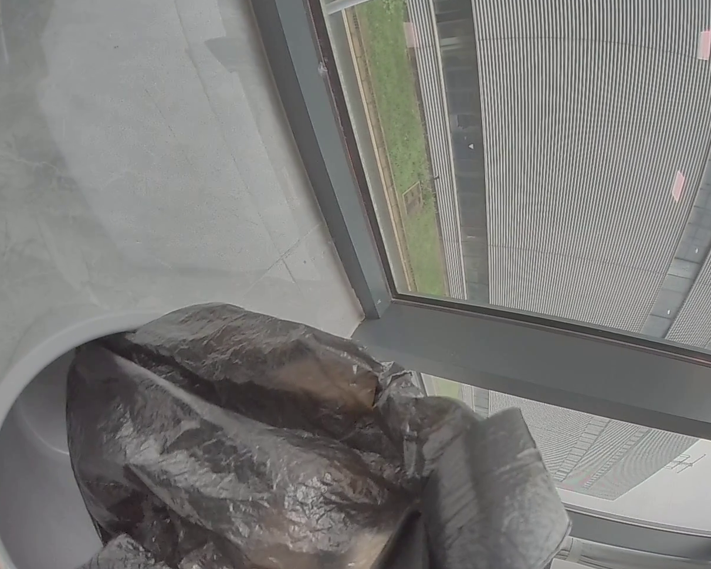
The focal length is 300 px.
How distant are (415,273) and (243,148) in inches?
16.99

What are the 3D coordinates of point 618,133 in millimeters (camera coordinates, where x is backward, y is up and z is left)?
(-300, 231, -334)

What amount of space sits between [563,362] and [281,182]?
0.590 meters

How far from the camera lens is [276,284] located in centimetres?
51.9

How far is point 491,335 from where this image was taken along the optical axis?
1.867ft

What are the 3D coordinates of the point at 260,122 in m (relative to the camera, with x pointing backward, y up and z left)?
(-0.444, 0.243, 0.148)

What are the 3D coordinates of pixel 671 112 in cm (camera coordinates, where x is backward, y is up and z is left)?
(-23.4, 25.6, -37.5)

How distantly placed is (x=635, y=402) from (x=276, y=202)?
27.68 inches

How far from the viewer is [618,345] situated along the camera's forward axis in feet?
1.438

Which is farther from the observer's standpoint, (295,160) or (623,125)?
(295,160)

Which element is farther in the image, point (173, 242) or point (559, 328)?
point (559, 328)

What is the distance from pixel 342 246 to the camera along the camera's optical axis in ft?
2.040

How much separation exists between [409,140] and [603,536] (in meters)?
2.198

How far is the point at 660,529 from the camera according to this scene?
78.3 centimetres

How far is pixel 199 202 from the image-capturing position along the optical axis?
1.294ft

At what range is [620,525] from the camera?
3.080 feet

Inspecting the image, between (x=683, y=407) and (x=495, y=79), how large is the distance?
0.641 meters

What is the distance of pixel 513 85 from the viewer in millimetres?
357

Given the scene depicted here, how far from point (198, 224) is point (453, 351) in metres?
0.490

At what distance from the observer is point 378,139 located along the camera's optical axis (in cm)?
53.8

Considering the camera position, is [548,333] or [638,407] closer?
[638,407]
